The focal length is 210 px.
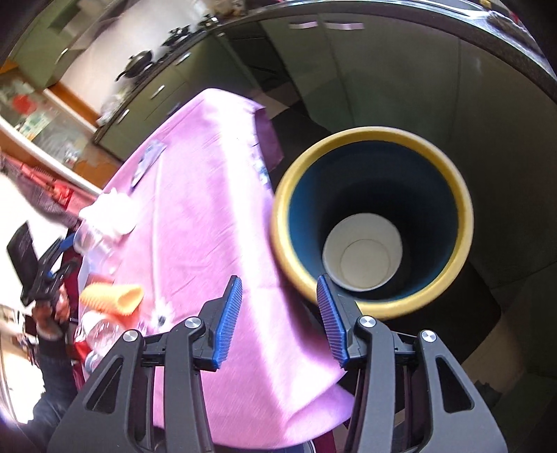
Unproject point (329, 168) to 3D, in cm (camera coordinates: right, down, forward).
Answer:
(8.4, -9.9, 32.6)

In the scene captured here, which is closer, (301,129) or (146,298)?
(146,298)

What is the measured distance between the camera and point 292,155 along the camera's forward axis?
3.793 feet

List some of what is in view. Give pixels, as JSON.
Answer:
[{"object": "yellow-rimmed bin", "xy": [453, 195]}, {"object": "white paper cup", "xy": [362, 258]}]

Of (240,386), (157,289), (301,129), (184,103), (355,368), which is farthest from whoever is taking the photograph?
(184,103)

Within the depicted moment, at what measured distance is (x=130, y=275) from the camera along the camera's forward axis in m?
0.316

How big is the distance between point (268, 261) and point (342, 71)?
64.2cm

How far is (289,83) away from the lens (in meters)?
0.929

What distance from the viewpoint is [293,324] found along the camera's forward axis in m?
0.209

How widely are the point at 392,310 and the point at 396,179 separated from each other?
214 mm

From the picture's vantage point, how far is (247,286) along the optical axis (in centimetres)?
21.1

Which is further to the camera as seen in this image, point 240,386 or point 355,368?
point 240,386

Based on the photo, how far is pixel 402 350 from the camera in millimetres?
64

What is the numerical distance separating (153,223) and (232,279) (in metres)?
0.292

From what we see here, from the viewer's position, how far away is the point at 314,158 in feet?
1.014

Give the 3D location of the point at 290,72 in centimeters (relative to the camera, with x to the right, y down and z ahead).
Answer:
(6.7, -73.9, 80.6)

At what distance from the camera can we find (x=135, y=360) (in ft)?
0.178

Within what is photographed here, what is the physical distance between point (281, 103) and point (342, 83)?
0.905m
